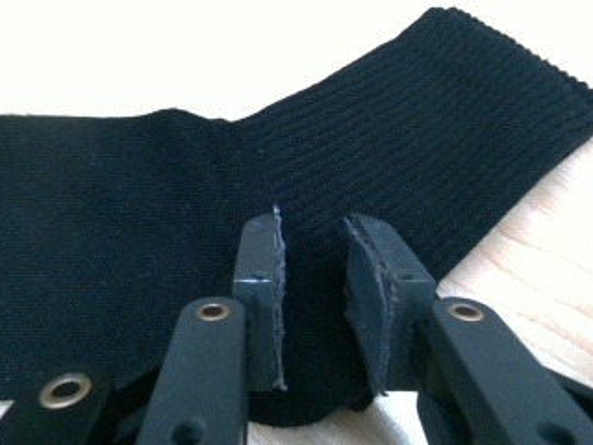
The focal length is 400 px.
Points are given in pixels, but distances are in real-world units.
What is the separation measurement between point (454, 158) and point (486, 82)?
42 mm

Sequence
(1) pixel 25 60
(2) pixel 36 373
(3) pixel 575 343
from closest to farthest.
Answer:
(2) pixel 36 373 → (3) pixel 575 343 → (1) pixel 25 60

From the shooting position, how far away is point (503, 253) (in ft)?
0.40

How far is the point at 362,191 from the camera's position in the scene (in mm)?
111

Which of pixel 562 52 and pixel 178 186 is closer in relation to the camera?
pixel 178 186

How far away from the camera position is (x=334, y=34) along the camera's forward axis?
17.0 centimetres

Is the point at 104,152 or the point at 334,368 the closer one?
the point at 334,368

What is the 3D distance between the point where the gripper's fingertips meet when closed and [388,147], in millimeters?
39

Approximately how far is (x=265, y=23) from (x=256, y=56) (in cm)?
2.2

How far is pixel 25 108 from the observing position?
0.483 ft

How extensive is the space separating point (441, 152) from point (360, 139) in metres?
0.02

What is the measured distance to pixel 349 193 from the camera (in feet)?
0.36

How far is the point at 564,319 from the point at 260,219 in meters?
0.09

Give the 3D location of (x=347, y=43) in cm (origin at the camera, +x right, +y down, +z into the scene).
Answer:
(2.1, -7.4, 16.8)

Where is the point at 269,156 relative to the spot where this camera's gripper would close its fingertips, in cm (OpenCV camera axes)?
(-1.2, -2.6, 0.7)

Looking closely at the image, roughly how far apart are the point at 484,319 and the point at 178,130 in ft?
0.33

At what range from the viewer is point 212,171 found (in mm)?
117

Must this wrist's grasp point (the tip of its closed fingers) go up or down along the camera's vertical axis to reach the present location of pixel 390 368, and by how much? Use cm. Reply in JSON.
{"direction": "down", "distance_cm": 2.0}

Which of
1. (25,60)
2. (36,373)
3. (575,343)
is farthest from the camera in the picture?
(25,60)

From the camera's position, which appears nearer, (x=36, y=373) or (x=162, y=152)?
(x=36, y=373)

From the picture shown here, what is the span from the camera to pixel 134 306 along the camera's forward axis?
93 mm

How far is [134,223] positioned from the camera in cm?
10.6

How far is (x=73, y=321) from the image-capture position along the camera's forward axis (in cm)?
9.0

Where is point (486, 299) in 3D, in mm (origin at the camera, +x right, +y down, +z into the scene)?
(54, 22, 116)

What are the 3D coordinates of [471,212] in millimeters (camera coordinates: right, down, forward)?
(45, -3, 107)

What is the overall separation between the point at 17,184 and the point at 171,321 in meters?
0.07

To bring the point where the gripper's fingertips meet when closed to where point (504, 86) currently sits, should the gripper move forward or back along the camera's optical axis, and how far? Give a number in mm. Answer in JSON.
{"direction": "forward", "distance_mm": 27}
